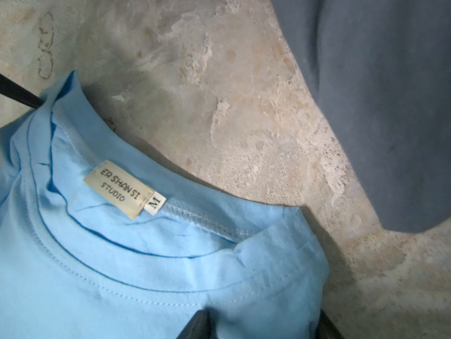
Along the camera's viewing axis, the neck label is 11 centimeters out.
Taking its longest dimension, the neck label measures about 4 centimeters.
